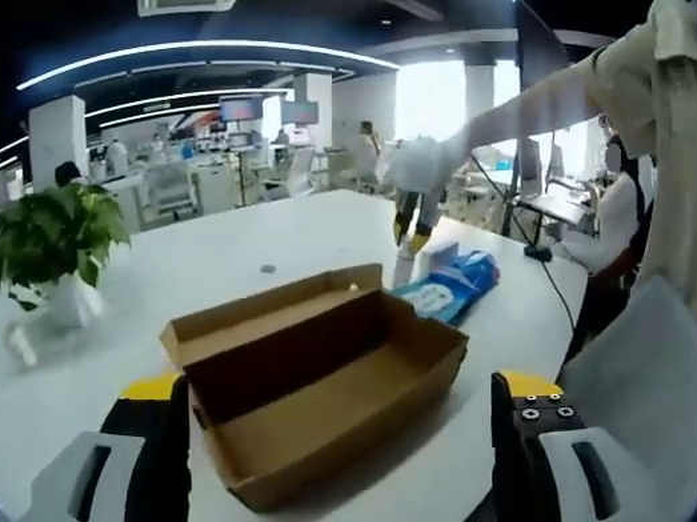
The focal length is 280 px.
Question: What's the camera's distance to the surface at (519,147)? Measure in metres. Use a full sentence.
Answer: The surface at (519,147) lies at roughly 0.884 metres from the camera.

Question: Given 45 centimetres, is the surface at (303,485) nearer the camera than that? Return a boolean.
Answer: True

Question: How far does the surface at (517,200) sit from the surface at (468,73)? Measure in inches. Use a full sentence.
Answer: The surface at (517,200) lies at a distance from the surface at (468,73) of about 186.6 inches.

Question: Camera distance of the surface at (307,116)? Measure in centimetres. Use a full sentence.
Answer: The distance between the lens and the surface at (307,116) is 363.3 centimetres.

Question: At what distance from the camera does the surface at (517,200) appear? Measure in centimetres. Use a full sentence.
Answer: The depth of the surface at (517,200) is 90.0 centimetres.

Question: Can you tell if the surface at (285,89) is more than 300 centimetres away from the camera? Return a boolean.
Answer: True

